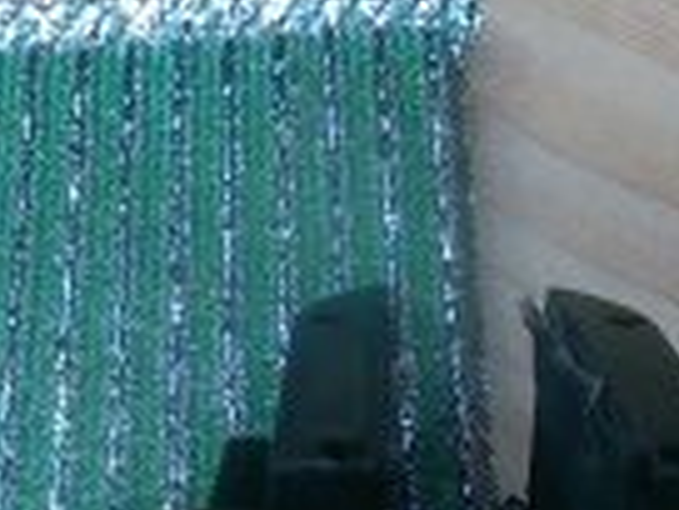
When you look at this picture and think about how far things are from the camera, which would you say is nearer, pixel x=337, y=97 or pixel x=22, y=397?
pixel x=22, y=397

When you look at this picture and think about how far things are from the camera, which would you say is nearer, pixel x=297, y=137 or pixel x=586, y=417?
pixel x=586, y=417

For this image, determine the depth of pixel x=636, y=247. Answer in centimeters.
13.8

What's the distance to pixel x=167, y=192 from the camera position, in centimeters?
13.4

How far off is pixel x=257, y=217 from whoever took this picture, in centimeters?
13.0

